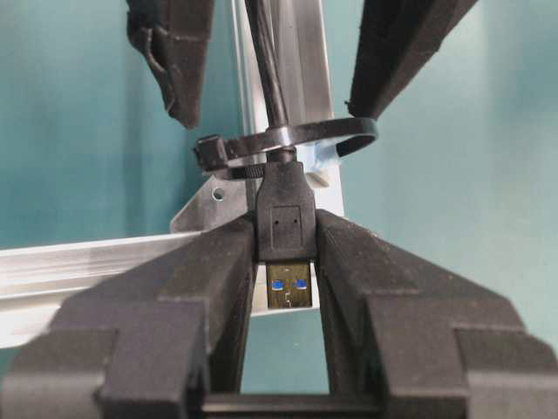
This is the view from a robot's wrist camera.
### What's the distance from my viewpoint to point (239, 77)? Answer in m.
About 0.213 m from the camera.

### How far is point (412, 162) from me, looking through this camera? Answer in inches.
Its depth is about 9.0 in.

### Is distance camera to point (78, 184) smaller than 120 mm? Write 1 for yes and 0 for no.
0

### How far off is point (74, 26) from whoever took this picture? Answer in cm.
21.1 cm or so.

